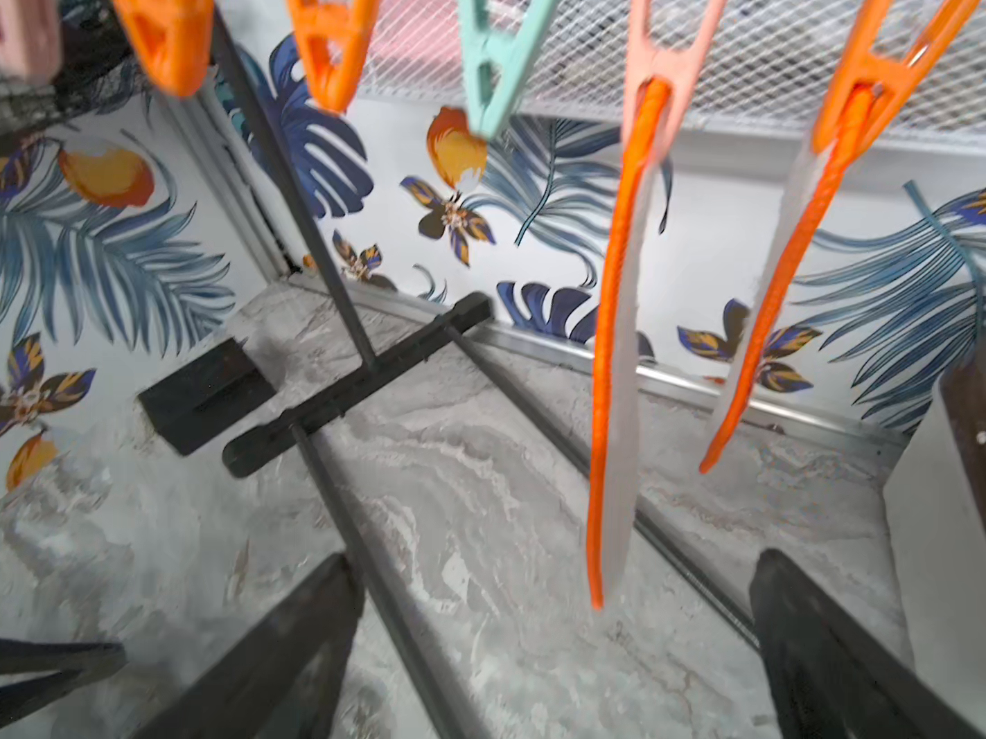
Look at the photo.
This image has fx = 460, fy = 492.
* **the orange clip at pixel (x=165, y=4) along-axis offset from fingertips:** 0.08 m
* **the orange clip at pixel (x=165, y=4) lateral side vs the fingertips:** left
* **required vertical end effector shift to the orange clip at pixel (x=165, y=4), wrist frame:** 0.10 m up
